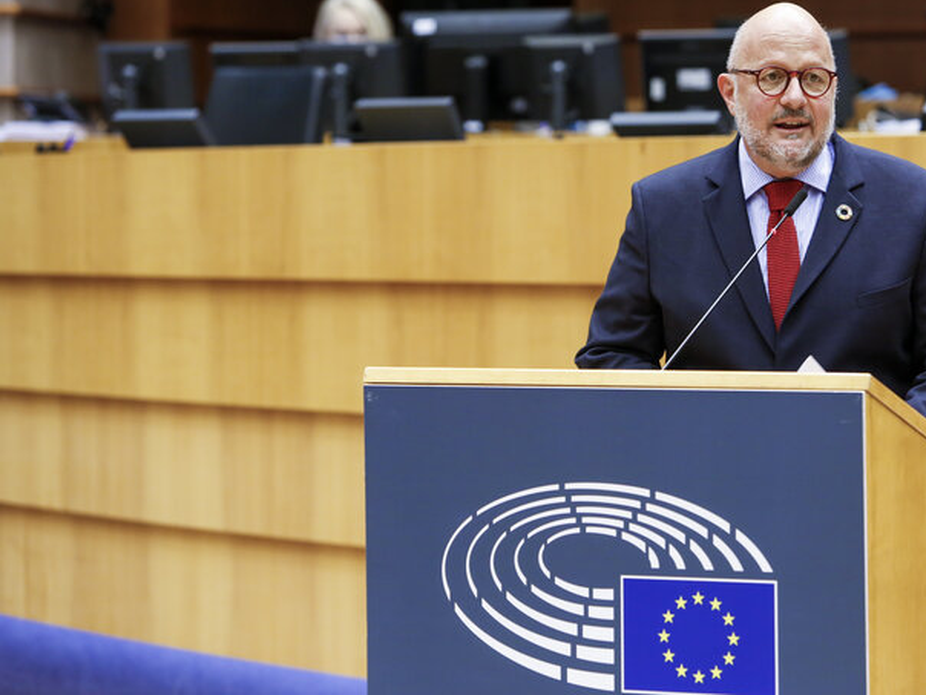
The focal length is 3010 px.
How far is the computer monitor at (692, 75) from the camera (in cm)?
1009.4
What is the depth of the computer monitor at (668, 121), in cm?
748.6
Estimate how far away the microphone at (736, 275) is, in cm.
380.4
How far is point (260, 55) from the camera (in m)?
10.836
